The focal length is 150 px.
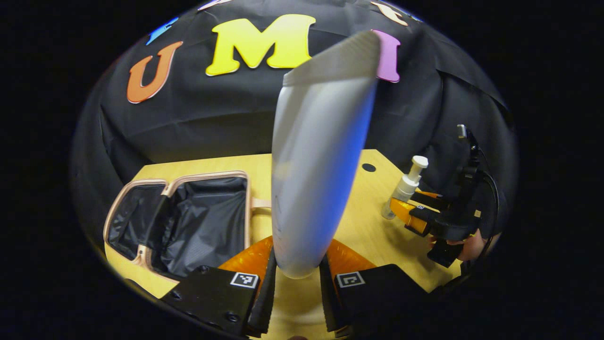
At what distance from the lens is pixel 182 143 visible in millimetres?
421

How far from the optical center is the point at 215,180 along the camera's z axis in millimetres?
336

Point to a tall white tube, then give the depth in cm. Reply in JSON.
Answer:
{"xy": [316, 170], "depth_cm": 5.2}

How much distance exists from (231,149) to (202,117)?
17.5 centimetres

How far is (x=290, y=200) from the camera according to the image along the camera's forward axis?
0.202 ft

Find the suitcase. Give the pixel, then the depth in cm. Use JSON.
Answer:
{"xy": [188, 222], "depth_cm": 25.7}

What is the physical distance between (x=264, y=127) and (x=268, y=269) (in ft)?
1.56

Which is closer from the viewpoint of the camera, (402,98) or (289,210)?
(289,210)

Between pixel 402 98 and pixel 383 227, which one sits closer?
pixel 383 227

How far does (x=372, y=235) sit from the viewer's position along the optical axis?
278 millimetres

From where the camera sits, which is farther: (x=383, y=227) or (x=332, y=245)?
(x=383, y=227)

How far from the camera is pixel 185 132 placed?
399 mm

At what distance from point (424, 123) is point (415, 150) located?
0.638 feet

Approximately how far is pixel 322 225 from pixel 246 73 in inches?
19.42

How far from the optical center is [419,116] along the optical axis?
0.54 m

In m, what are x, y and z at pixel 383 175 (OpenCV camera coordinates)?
(0.285, 0.018, 0.466)

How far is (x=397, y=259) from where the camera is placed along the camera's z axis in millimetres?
222

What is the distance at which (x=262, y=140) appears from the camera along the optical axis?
1.639ft

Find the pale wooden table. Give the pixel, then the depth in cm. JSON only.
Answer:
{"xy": [363, 222], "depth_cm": 31.0}

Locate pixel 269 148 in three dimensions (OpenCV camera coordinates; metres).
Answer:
(-0.118, -0.094, 0.527)
